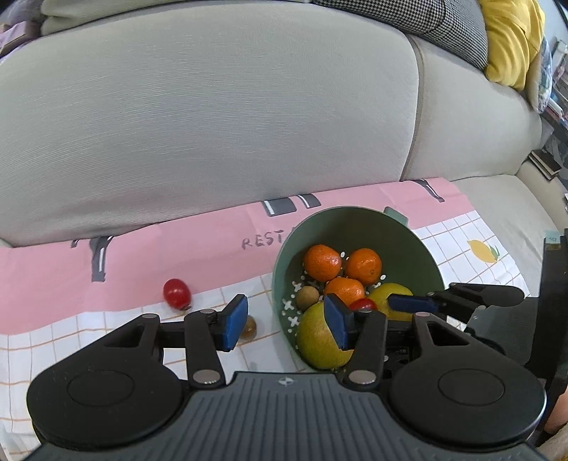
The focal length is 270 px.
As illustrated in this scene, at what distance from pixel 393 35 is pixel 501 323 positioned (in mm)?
458

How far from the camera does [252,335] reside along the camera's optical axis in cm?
27.1

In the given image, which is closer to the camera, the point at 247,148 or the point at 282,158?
the point at 247,148

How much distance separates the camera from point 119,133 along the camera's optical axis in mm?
257

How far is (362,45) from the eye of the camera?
1.046 feet

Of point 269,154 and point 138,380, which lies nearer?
point 138,380

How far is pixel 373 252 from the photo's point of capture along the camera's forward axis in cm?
31.1

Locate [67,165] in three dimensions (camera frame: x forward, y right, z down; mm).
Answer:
(242, -279, -89)

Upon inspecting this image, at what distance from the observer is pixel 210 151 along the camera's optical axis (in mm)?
320

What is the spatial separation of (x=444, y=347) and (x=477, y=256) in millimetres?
433

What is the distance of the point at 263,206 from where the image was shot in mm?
383

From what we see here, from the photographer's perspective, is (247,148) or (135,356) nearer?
(135,356)

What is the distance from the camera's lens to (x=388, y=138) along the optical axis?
1.377 feet

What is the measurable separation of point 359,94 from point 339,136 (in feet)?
0.249

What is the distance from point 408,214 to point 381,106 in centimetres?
18.7

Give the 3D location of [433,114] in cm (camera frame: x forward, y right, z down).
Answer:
(42.8, 28.7, -23.9)

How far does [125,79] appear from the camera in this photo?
0.746 feet

